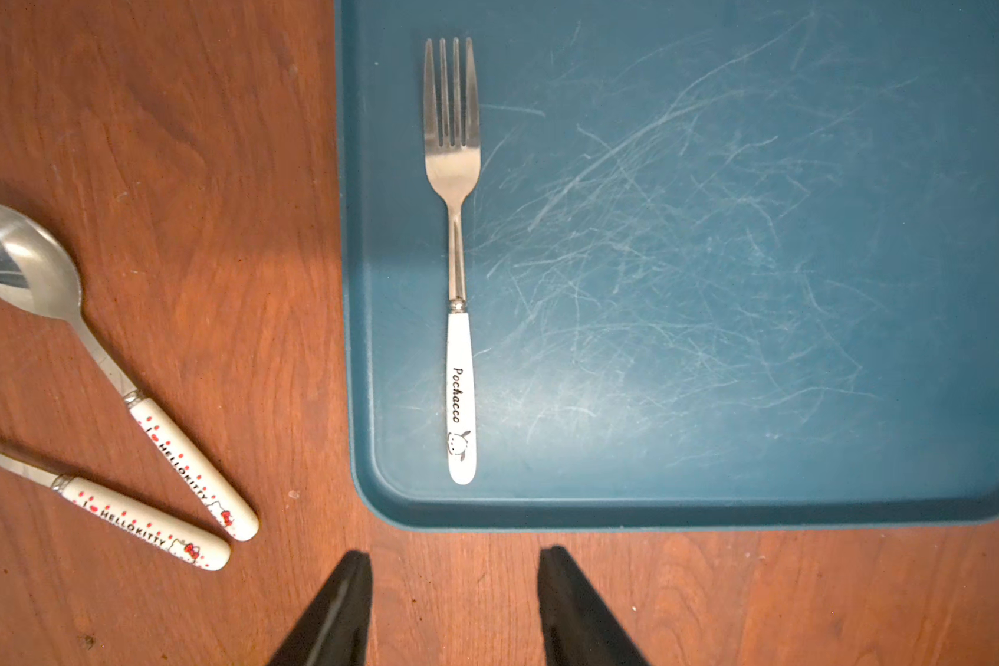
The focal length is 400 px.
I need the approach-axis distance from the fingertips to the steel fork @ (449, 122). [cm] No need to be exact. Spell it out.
Twelve centimetres.
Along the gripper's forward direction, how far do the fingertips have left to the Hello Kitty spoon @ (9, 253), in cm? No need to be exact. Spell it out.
Nine centimetres.
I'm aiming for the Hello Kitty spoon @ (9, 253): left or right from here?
Left.
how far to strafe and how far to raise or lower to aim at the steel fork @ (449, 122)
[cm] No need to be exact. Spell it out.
Zero centimetres left / nine centimetres up.
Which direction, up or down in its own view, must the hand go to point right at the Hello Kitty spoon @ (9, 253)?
Up.
